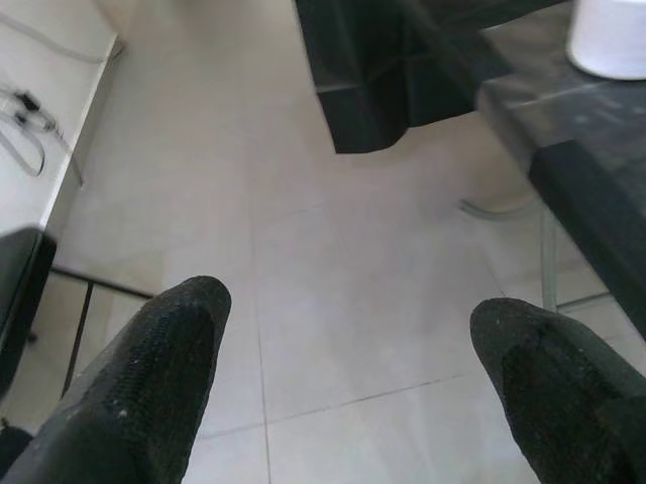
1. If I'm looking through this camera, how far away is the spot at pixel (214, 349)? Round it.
3 in.
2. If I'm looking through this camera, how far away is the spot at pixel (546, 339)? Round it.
3 in.
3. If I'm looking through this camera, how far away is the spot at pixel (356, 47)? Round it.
31 in.
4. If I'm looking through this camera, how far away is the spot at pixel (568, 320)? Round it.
3 in.
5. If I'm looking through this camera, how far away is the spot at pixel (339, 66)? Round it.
33 in.
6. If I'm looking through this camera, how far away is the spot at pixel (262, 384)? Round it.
35 in.
